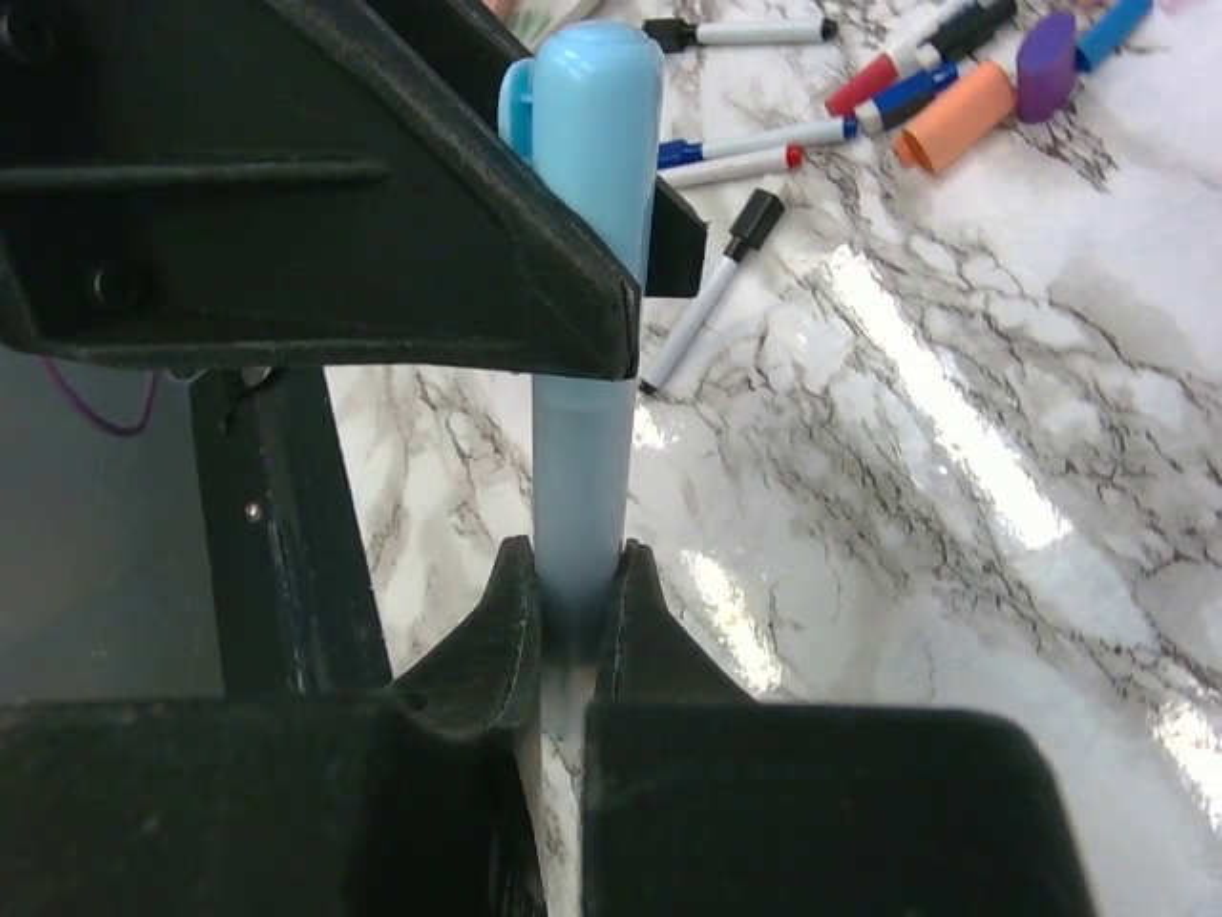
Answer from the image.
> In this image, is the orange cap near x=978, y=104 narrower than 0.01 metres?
No.
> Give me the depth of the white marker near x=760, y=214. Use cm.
The depth is 33.0 centimetres.
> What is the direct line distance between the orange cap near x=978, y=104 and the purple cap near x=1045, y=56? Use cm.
Estimated: 2.7 centimetres.
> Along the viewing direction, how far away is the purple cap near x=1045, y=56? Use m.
The purple cap near x=1045, y=56 sits about 0.265 metres away.
